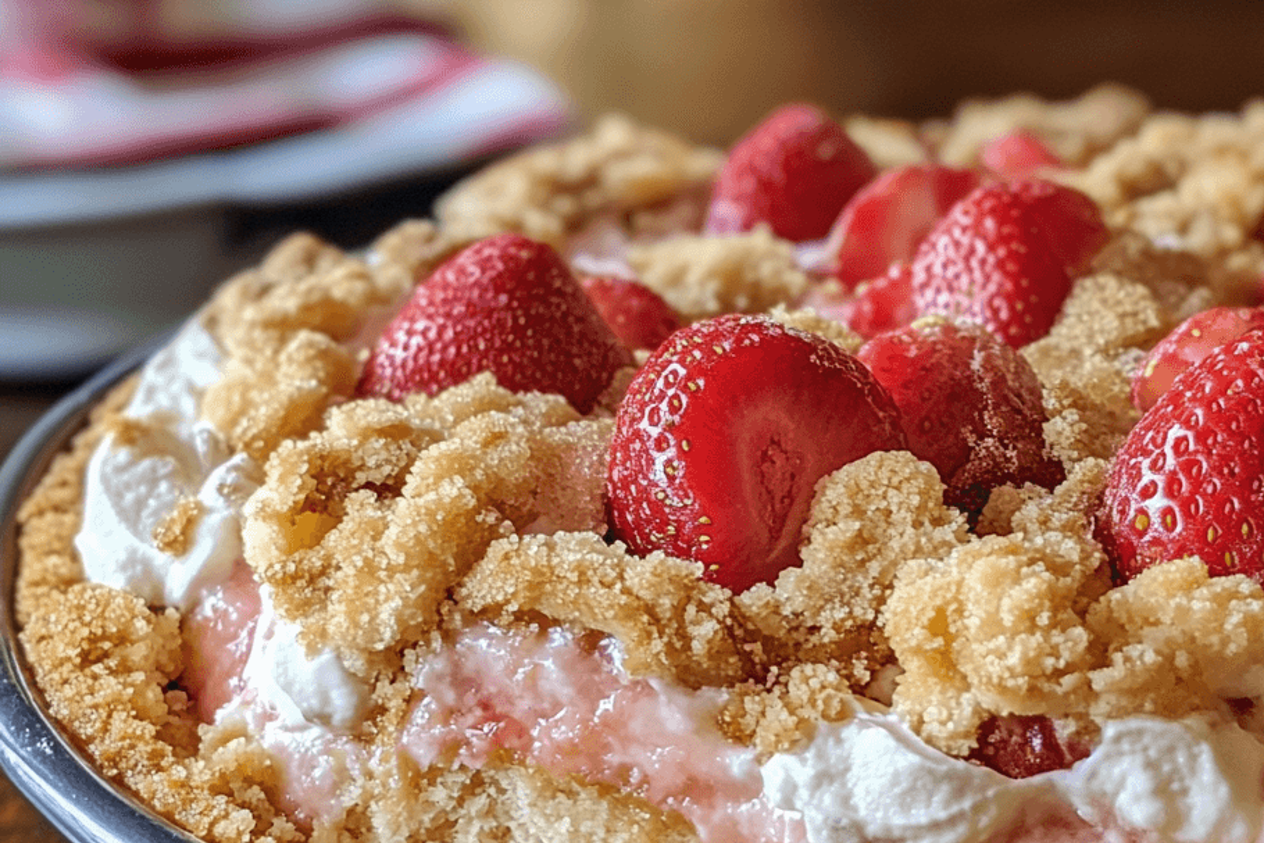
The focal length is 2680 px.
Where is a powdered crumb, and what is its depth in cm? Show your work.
Location: (720, 272)
Edge pixels: (632, 268), (806, 275)
Size in the image = √((806 - 632)² + (275 - 268)²) = 174 px
Physical size ≈ 2.2 cm
Depth = focal length · physical size / size in the image = 2680 · 2.2 / 174 = 33.9 cm
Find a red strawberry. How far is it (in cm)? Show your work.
Location: (738, 445)
Edge pixels: (622, 536), (849, 356)
Size in the image = √((849 - 622)² + (536 - 356)²) = 290 px
Physical size ≈ 2.8 cm
Depth = focal length · physical size / size in the image = 2680 · 2.8 / 290 = 25.9 cm
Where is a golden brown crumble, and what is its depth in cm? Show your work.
Location: (578, 182)
Edge pixels: (438, 215), (717, 153)
Size in the image = √((717 - 438)² + (215 - 153)²) = 286 px
Physical size ≈ 4.1 cm
Depth = focal length · physical size / size in the image = 2680 · 4.1 / 286 = 38.4 cm
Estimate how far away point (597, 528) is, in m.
0.271
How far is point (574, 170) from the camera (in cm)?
38.9
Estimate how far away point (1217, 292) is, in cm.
33.3
